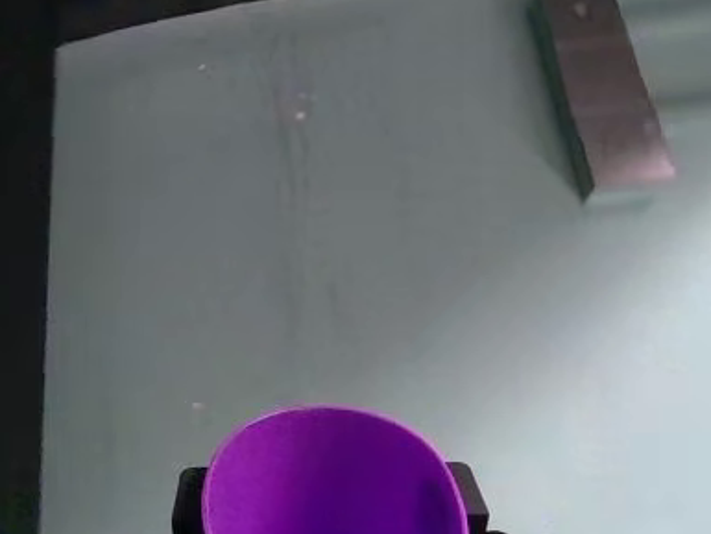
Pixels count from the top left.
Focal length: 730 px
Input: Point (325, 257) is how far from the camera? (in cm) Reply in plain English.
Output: The depth of point (325, 257) is 78.1 cm.
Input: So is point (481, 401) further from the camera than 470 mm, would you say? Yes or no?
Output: Yes
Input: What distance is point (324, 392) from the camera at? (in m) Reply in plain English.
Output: The distance from the camera to point (324, 392) is 0.736 m.
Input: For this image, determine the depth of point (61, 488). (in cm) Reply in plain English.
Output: In camera coordinates, point (61, 488) has a depth of 70.0 cm.
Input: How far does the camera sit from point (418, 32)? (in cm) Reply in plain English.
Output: Point (418, 32) sits 87.5 cm from the camera.
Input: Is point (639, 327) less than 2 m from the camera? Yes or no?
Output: Yes
